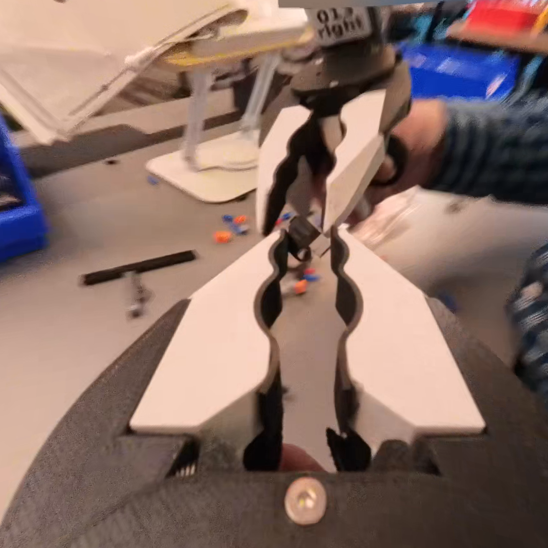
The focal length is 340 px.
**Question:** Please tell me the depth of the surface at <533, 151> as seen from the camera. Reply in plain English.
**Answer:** The camera is separated from the surface at <533, 151> by 27.3 centimeters.

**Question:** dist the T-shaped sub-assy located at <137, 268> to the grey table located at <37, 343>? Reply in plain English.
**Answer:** The real-world distance between the T-shaped sub-assy located at <137, 268> and the grey table located at <37, 343> is approximately 9.6 centimeters.

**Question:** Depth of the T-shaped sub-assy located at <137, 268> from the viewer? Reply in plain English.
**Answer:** The T-shaped sub-assy located at <137, 268> sits 33.7 centimeters from the camera.

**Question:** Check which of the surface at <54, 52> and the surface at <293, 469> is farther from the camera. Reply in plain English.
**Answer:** Measured from the camera, the farther of the surface at <54, 52> and the surface at <293, 469> is the surface at <54, 52>.

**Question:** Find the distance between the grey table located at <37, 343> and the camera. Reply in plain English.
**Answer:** The grey table located at <37, 343> has a depth from the camera of 28.2 centimeters.

